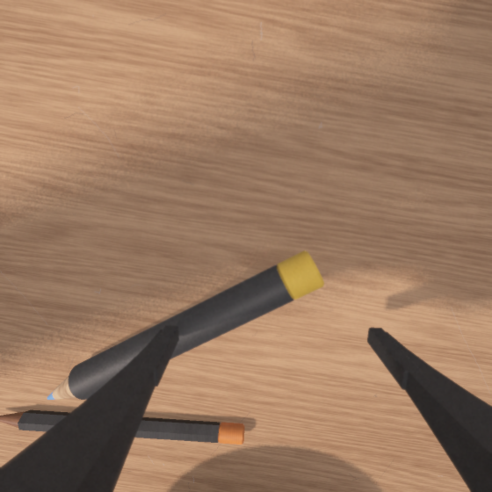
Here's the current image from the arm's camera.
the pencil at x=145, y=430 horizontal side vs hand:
left
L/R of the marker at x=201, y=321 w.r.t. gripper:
left
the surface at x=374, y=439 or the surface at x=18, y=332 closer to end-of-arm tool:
surface at x=374, y=439
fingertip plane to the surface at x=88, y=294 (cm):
2
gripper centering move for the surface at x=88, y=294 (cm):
left 9; up 1
